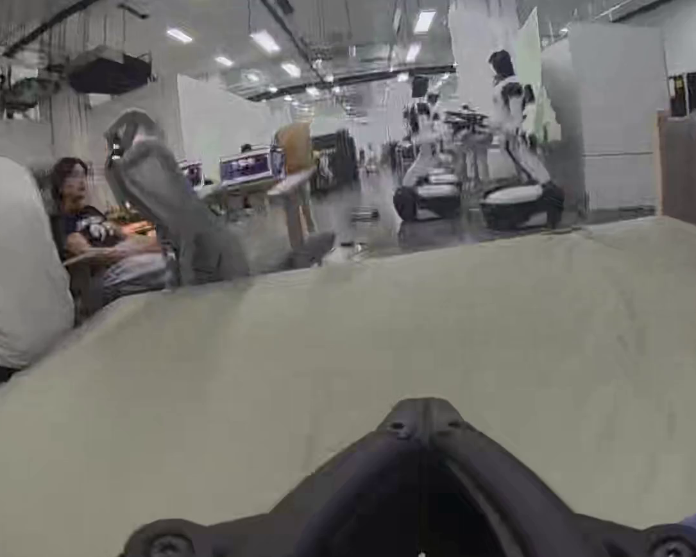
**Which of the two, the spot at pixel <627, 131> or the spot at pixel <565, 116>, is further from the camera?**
the spot at pixel <565, 116>

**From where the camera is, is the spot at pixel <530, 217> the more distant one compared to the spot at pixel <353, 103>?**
no

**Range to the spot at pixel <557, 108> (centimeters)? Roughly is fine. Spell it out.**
two hundred eighty-nine centimetres

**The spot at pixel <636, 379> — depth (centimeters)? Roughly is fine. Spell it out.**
thirty-six centimetres

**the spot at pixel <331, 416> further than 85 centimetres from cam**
no

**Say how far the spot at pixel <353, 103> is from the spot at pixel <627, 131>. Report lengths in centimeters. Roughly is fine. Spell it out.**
five hundred ninety-seven centimetres

